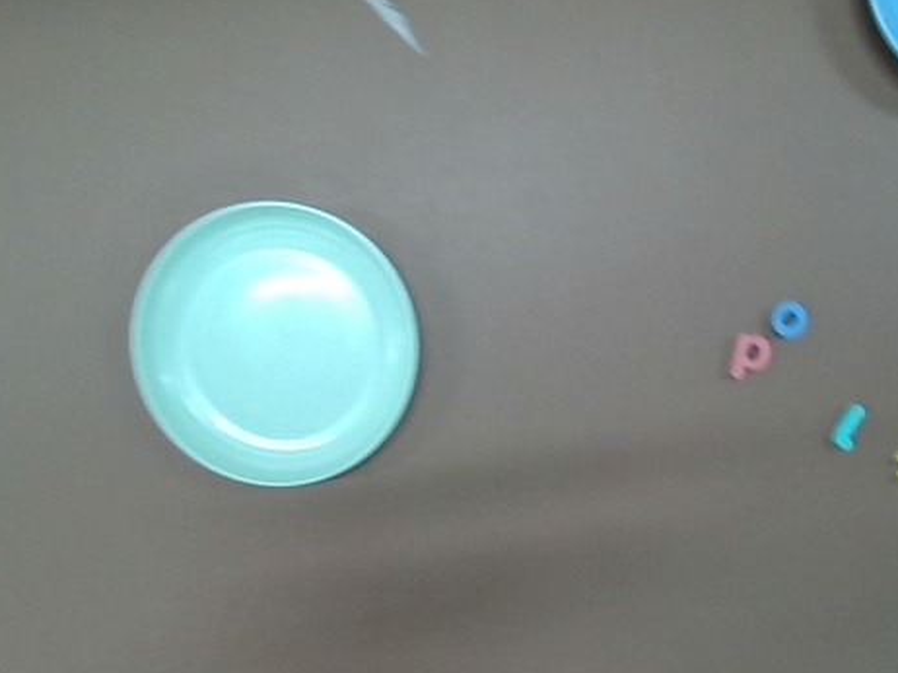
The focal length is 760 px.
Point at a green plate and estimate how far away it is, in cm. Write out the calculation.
Position in the image: (275, 333)
Edge pixels: (131, 344), (416, 344)
Size in pixels = 416 - 131 = 285 px
Physical size ~ 20.0 cm
Depth = focal length * physical size / size in pixels = 760 * 20.0 / 285 = 53.3 cm
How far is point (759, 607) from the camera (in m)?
0.578
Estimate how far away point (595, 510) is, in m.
0.566
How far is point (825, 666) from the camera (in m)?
0.586
